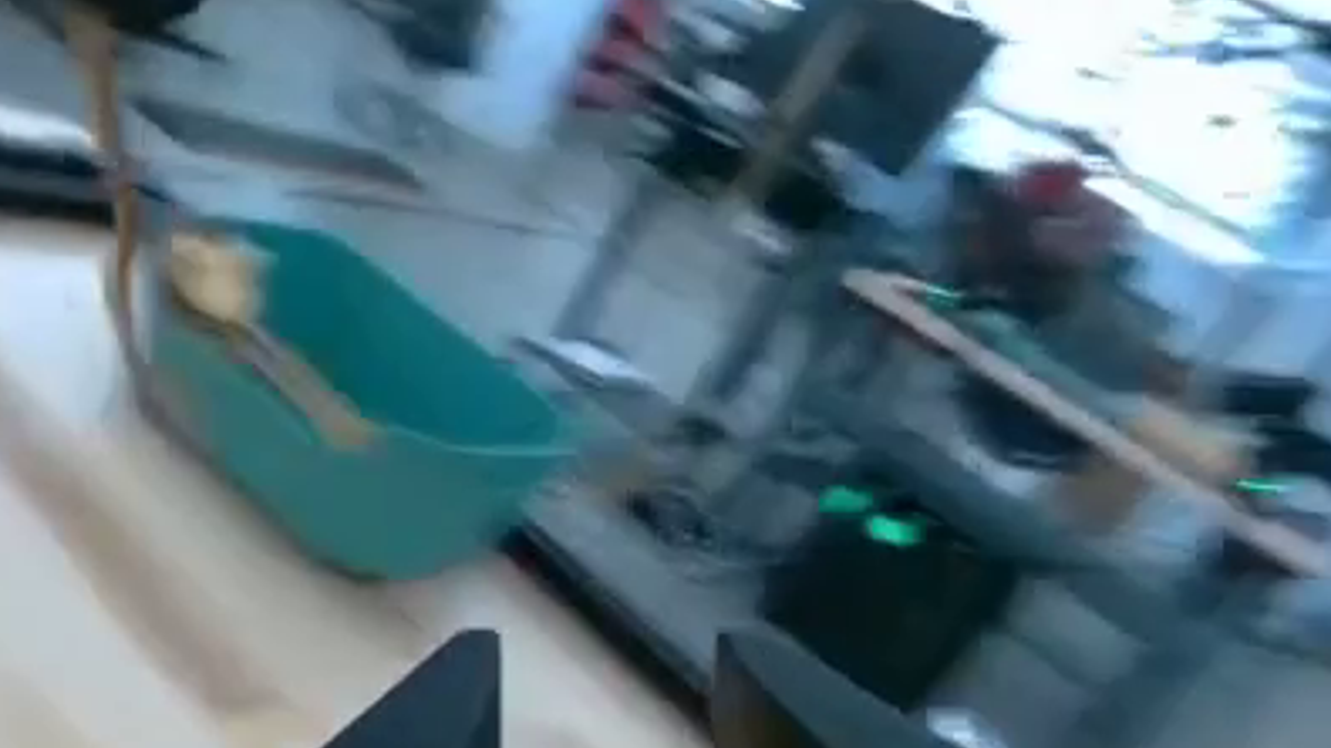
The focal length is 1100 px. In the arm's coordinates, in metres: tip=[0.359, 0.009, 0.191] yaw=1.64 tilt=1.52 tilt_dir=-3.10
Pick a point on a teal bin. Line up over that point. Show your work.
Teal bin: pixel (395, 507)
Going straight down, the gripper lands: below the picture
Error right in the picture ≈ 0.002 m
Error up in the picture ≈ 0.319 m
Picture right, in the arm's axes = (cos(yaw), sin(yaw)) = (cos(1.64), sin(1.64)) = (-0.069, 0.998)
Picture up, in the arm's axes = (-sin(yaw), cos(yaw)) = (-0.998, -0.069)
Move = error right × picture right + error up × picture up = 0.002 × (-0.069, 0.998) + 0.319 × (-0.998, -0.069) = (-0.319, -0.020) m
Goal = tip + move = (0.359, 0.009) + (-0.319, -0.020) = (0.040, -0.011) m
Distance to move = √((-0.319)² + (-0.020)²) = 0.320 m
Lined up to begin with (within 0.02 m)? 0.320 ≥ 0.02, so no
